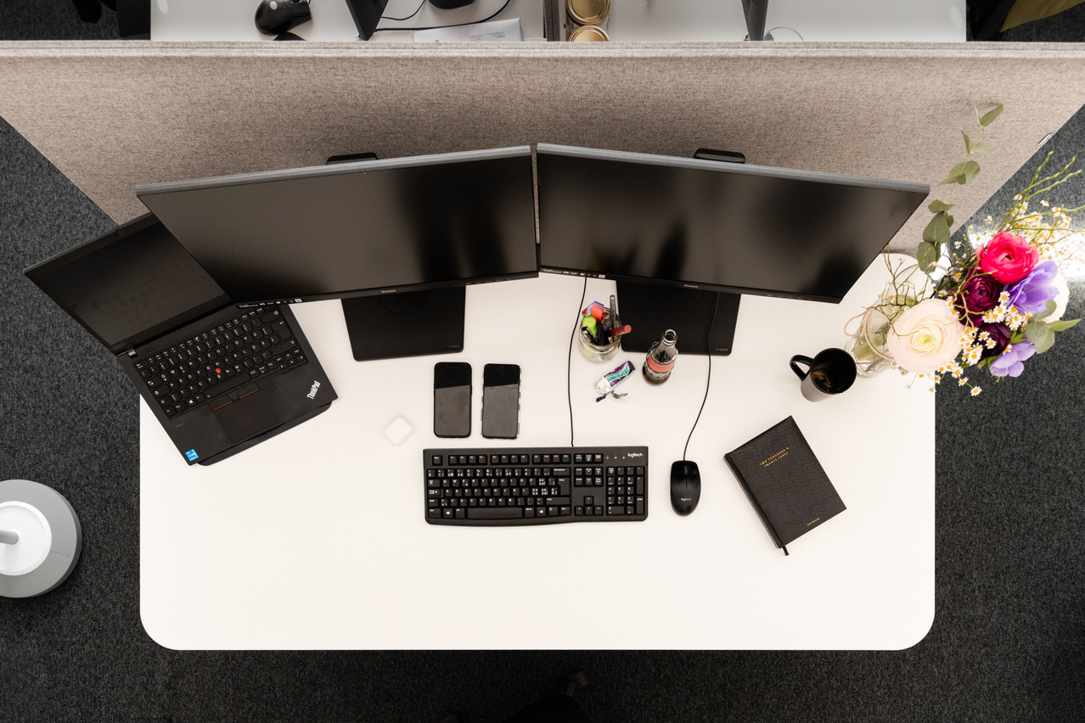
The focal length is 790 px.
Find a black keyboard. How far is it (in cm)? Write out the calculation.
Position in the image: (535, 484)
Opposite edges: (426, 485), (646, 484)
Apparent size = √((646 - 426)² + (485 - 484)²) = 220 px
True size ≈ 40.3 cm
Distance = focal length · true size / apparent size = 790 · 40.3 / 220 = 144.7 cm
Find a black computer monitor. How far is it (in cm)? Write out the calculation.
Position in the image: (363, 238)
Opposite edges: (155, 215), (533, 244)
Apparent size = √((533 - 155)² + (244 - 215)²) = 379 px
True size ≈ 60.1 cm
Distance = focal length · true size / apparent size = 790 · 60.1 / 379 = 125.3 cm
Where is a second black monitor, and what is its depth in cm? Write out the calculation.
Position in the image: (710, 235)
Opposite edges: (541, 232), (889, 238)
Apparent size = √((889 - 541)² + (238 - 232)²) = 348 px
True size ≈ 55.3 cm
Distance = focal length · true size / apparent size = 790 · 55.3 / 348 = 125.5 cm
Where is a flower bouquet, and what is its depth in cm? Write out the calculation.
Position in the image: (975, 290)
Opposite edges: (863, 375), (1078, 171)
Apparent size = √((1078 - 863)² + (375 - 171)²) = 296 px
True size ≈ 44.7 cm
Distance = focal length · true size / apparent size = 790 · 44.7 / 296 = 119.3 cm
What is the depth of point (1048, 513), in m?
2.164
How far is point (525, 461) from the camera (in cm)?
146.1
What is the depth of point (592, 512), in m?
1.450
